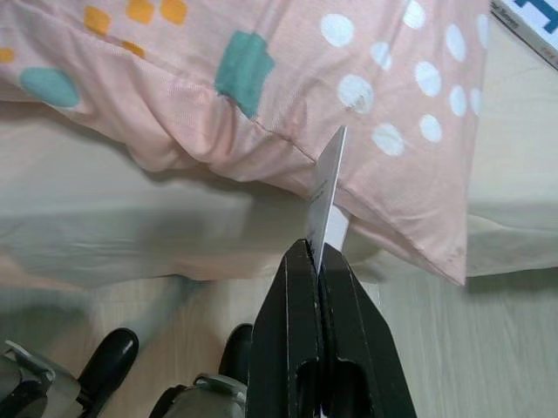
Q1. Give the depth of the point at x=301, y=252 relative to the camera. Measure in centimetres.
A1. ~9.6 centimetres

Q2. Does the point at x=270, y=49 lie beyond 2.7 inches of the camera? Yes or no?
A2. Yes

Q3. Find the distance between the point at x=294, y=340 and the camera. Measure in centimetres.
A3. ~6.8 centimetres

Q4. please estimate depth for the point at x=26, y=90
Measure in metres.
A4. ~0.192 metres

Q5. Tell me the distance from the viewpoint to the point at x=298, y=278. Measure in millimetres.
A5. ~84 millimetres

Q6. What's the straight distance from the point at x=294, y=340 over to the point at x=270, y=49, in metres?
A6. ~0.124 metres

